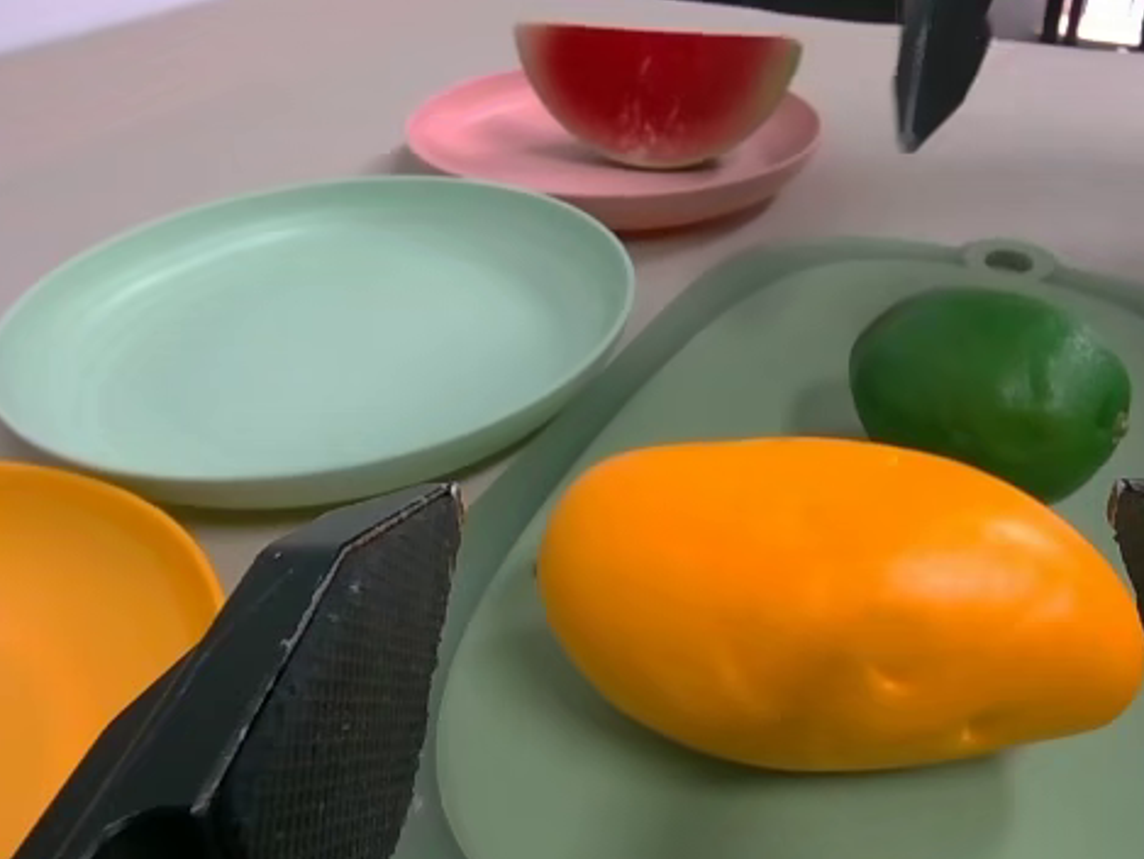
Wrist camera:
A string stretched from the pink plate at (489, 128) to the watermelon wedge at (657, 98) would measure 13.2 cm.
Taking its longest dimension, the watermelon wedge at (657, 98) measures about 10.3 cm.
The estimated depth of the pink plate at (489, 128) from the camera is 48.0 cm.
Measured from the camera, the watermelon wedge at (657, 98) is 38.4 cm away.
